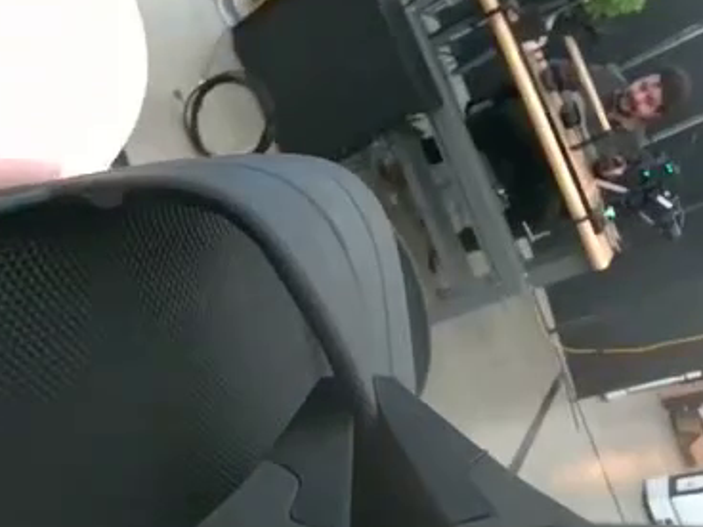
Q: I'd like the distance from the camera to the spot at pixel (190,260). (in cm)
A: 12.5 centimeters
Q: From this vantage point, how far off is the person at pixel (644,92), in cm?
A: 261.8 centimeters
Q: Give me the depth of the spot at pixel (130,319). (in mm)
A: 121 millimeters
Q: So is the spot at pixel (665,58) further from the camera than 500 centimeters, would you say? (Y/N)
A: N
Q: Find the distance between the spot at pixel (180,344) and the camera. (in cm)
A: 12.8 centimeters
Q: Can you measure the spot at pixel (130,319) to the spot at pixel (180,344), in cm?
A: 1.2 centimeters
